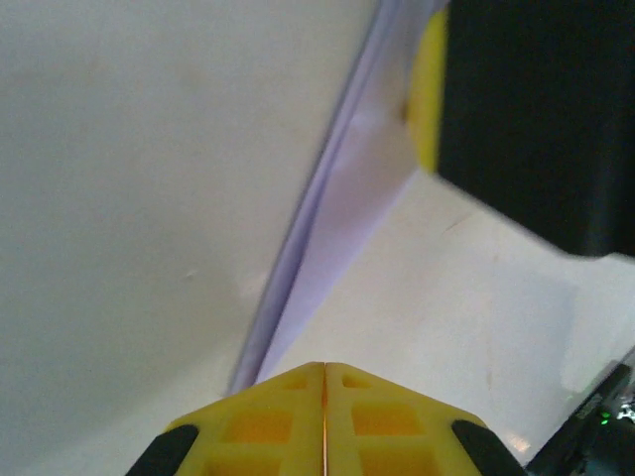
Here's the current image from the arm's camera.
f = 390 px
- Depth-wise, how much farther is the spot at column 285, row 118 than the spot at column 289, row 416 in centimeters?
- 2.5 centimeters
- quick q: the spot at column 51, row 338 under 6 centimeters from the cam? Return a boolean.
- false
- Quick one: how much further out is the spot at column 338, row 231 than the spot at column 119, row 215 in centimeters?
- 3.7 centimeters
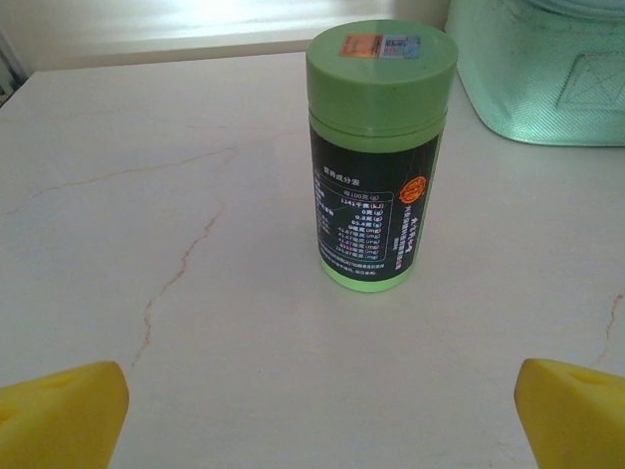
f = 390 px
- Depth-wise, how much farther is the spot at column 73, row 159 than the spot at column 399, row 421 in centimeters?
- 13.0 centimeters
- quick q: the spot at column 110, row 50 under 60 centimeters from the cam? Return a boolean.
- true
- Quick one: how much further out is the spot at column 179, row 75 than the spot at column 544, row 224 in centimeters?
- 14.7 centimeters
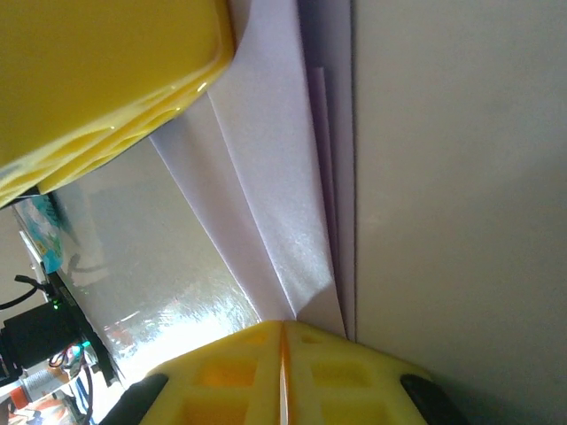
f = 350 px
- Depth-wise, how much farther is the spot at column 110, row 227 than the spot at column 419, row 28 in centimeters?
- 14.3 centimeters
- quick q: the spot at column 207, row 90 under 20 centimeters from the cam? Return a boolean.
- true
